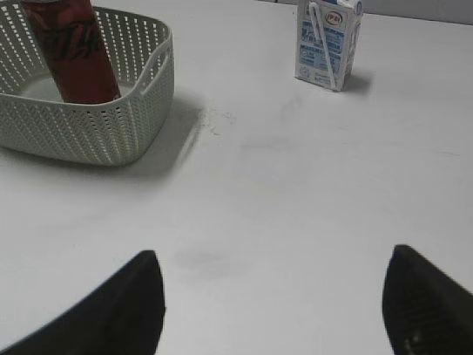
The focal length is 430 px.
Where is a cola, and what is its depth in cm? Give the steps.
Position in the image: (75, 52)
Edge pixels: (44, 59), (101, 36)
Apparent size = sqrt((101 - 44)^2 + (59 - 36)^2) = 61 px
True size: about 5.4 cm
Depth = focal length * true size / apparent size = 430 * 5.4 / 61 = 38.1 cm
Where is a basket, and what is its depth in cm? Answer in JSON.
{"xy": [95, 131], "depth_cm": 38.4}
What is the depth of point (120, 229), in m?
0.397
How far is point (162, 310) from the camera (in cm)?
11.9
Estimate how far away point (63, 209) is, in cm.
40.9
